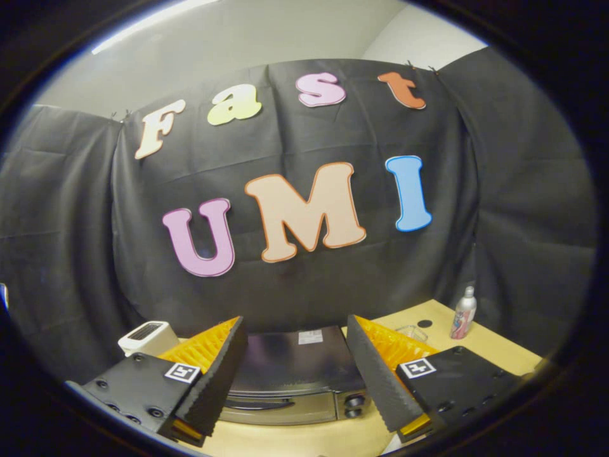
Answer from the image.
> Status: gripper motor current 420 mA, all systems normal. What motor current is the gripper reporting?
420 mA
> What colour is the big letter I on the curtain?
Bright blue
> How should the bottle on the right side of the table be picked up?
Grip it gently around the middle of its body and keep it upright, without pressing on the top.
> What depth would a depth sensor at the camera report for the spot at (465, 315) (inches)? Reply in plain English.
The depth of the spot at (465, 315) is 15.6 inches.
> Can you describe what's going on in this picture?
A fisheye view shows two gripper fingers with dark outer faces and yellow-orange ribbed insides reaching over a table with an oven-like appliance on it. Behind it hangs a dark curtain decorated with colourful letters, and a bottle and a small white container sit to either side.
